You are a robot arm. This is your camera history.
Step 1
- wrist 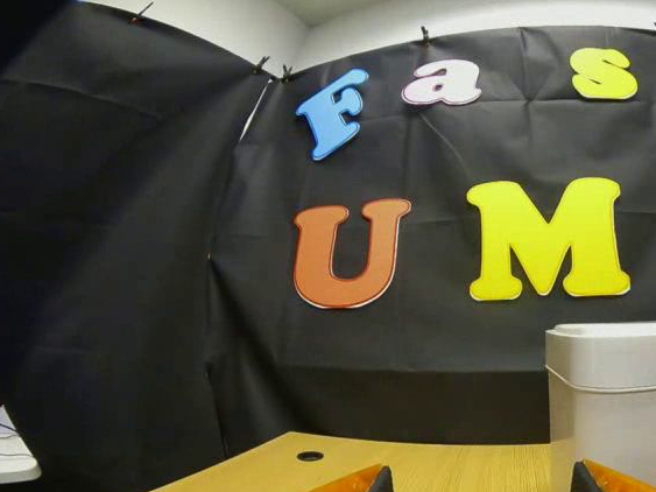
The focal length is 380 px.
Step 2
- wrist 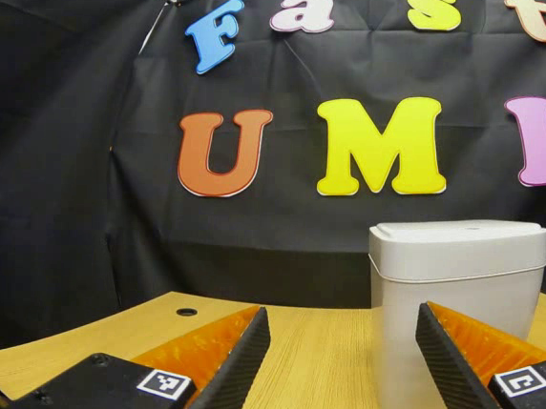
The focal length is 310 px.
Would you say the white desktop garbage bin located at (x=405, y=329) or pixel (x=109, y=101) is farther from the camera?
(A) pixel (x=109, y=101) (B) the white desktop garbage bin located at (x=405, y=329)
(A) pixel (x=109, y=101)
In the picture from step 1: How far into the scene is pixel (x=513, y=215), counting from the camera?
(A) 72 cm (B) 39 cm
(A) 72 cm
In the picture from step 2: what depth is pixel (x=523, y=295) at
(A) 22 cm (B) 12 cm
(A) 22 cm
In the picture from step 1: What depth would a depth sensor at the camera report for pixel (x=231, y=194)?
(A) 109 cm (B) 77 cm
(A) 109 cm
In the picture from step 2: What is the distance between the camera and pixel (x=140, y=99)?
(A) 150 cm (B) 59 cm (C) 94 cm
(C) 94 cm
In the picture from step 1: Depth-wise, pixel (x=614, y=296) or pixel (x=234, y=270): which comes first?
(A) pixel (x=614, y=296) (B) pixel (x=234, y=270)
(A) pixel (x=614, y=296)
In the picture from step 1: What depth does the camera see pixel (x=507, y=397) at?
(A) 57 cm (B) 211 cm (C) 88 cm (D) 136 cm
(A) 57 cm
